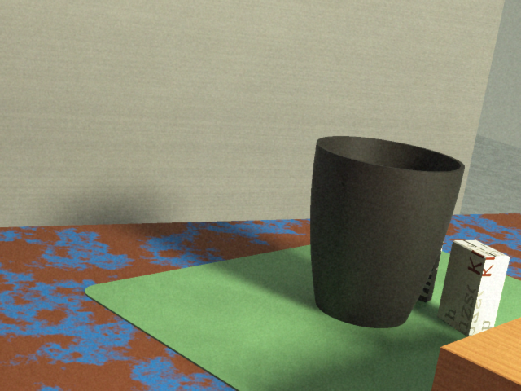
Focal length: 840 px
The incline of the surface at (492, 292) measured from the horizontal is 90°.
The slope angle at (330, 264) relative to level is 79°.
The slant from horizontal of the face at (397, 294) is 77°.
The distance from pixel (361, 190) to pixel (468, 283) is 0.101 m.
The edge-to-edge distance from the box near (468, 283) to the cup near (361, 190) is 0.009 m.
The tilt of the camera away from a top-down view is 76°.
